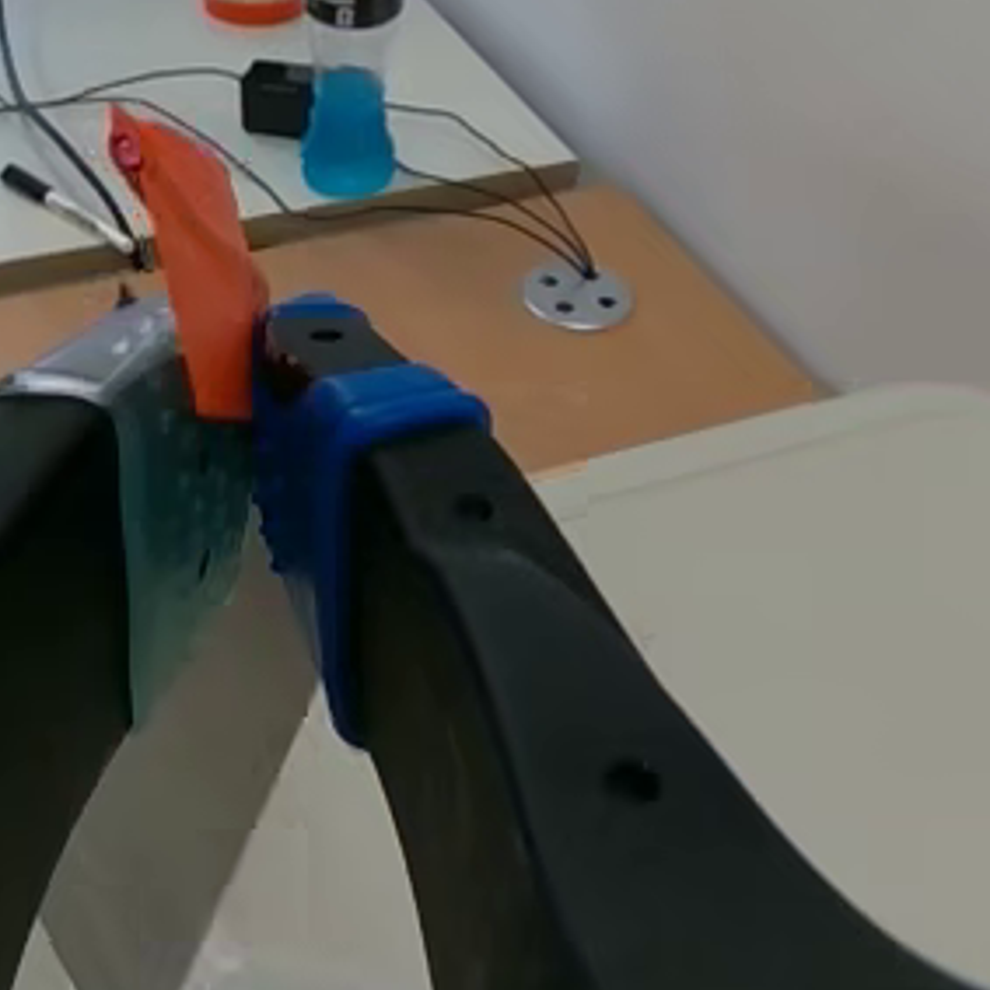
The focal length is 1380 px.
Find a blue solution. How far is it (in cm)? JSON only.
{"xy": [351, 148], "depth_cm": 99.6}
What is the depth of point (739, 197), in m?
0.902
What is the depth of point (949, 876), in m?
0.353
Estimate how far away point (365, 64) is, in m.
0.968
